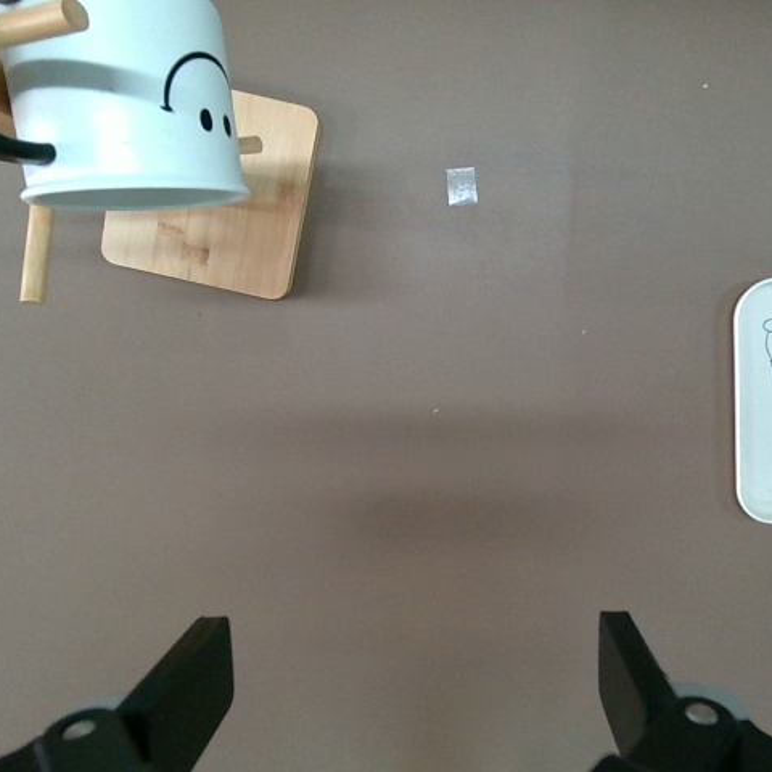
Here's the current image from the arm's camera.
Quick one: is the cup leftward of the tool tip?
A. Yes
B. No
A. Yes
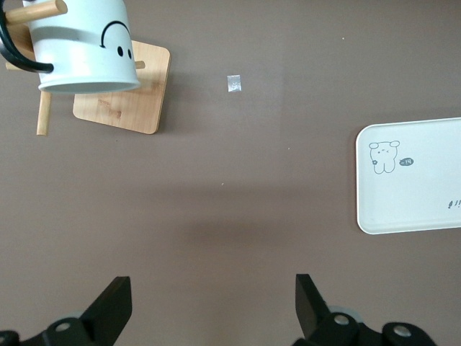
Quick one: is the cup leftward of the tool tip?
A. Yes
B. No
A. Yes
